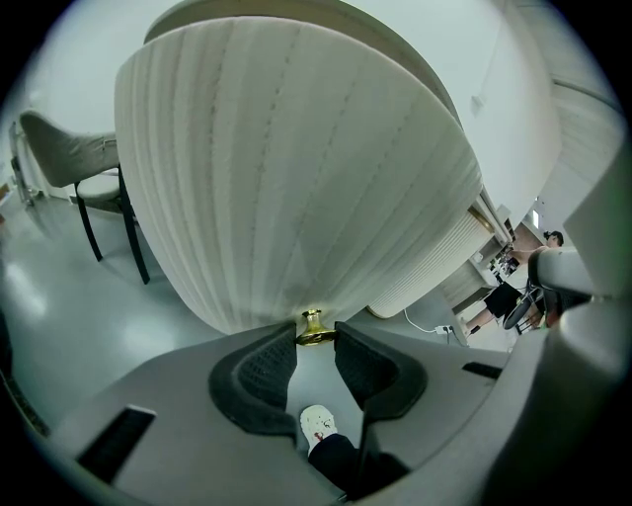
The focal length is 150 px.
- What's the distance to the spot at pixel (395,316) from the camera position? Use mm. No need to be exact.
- ~876 millimetres
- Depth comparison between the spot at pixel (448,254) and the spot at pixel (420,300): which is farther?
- the spot at pixel (420,300)
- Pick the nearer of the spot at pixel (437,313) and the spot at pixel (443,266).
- the spot at pixel (443,266)
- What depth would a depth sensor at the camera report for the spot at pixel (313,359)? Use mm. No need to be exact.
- ~531 millimetres
